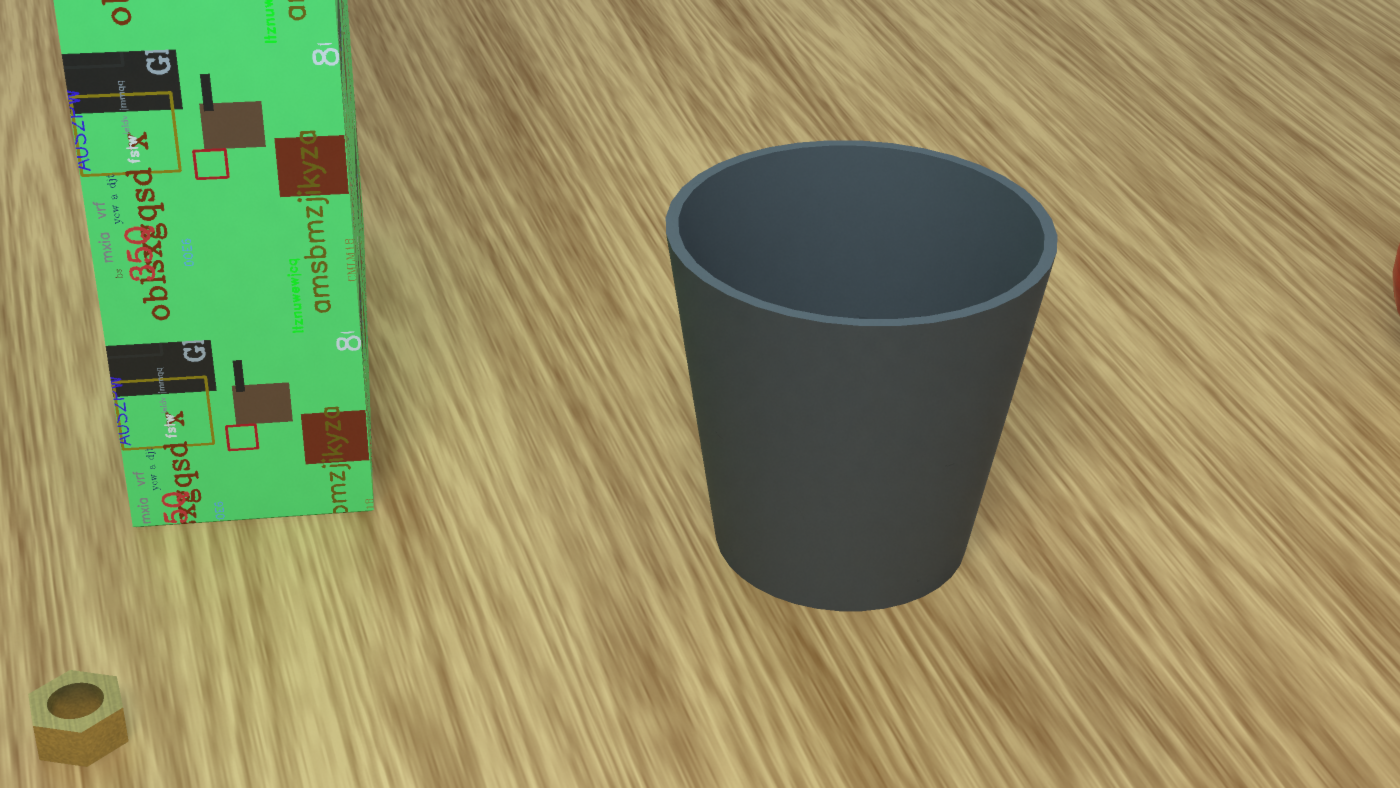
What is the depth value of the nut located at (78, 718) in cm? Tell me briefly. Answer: About 47.4 centimetres.
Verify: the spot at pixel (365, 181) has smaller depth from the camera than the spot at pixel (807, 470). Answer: no
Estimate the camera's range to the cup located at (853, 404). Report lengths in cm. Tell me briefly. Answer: Approximately 48.3 centimetres.
